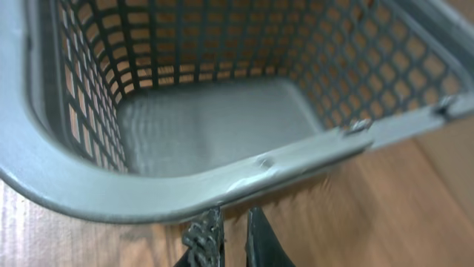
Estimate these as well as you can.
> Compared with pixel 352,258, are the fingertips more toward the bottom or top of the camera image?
top
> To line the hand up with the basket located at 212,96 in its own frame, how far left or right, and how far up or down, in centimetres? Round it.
5 to the left; 6 down
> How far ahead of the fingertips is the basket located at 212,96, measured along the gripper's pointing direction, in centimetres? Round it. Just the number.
36
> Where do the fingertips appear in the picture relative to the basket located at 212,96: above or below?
below
